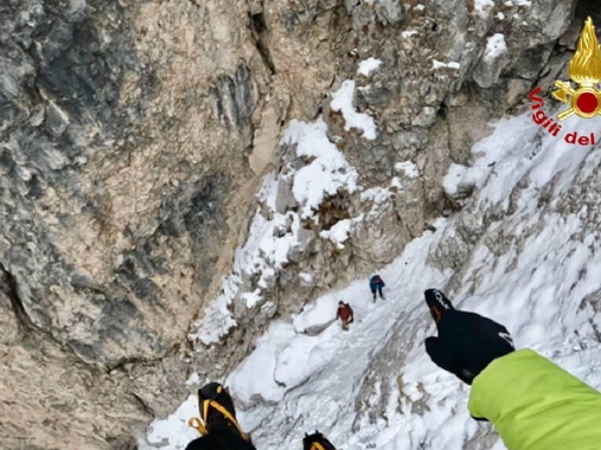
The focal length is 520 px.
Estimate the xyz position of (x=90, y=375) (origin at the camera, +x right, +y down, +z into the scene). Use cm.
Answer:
(-654, 471, 1603)

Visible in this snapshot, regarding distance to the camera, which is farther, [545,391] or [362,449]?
[362,449]

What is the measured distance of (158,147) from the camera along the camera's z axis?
13.9m

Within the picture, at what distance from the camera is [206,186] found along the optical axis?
50.0 feet

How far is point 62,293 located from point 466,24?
12.9 meters

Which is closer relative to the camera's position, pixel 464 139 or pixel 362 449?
pixel 362 449

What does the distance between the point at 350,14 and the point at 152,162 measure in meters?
6.69

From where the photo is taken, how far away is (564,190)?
996cm

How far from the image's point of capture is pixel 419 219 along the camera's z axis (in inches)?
582

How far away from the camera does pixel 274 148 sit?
15.7 metres

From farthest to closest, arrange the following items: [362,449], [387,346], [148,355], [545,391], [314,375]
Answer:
[148,355]
[314,375]
[387,346]
[362,449]
[545,391]

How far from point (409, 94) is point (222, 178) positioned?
19.2ft

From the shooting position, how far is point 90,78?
40.8 feet

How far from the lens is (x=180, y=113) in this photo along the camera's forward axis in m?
13.9

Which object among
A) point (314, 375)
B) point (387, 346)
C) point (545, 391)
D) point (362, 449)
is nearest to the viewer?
point (545, 391)

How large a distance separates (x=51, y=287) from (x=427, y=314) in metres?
10.2

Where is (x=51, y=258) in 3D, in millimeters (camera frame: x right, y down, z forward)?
(-6755, 917, 13926)

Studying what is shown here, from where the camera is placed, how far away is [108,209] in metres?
13.9

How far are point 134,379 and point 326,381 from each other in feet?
22.9

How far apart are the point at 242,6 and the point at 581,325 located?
447 inches

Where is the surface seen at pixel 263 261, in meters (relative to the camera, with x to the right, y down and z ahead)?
(-1.08, 1.06, 15.16)

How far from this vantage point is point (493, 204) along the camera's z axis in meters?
12.4

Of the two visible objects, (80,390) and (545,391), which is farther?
(80,390)
